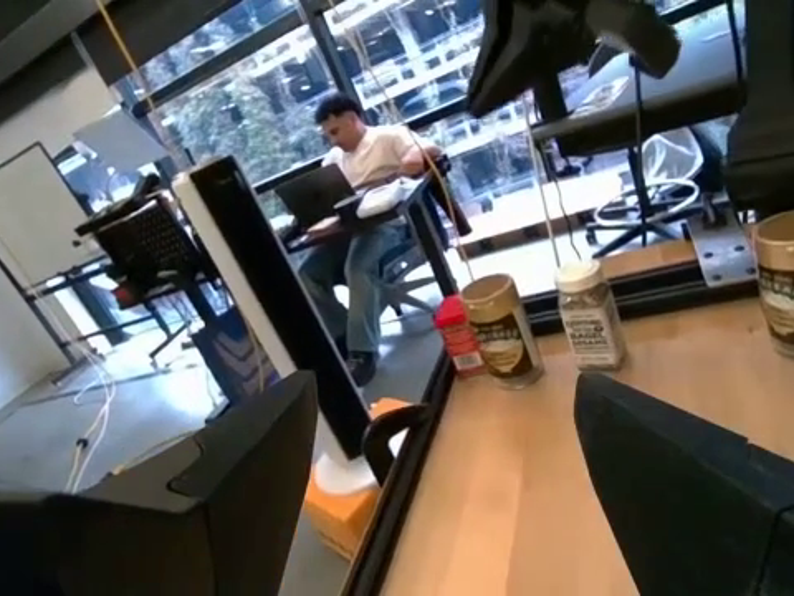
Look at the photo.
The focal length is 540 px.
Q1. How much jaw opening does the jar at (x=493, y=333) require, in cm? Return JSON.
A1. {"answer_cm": 5.3}

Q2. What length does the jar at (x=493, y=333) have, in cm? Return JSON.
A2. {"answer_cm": 11.9}

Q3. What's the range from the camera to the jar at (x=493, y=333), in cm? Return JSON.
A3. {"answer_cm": 54.3}

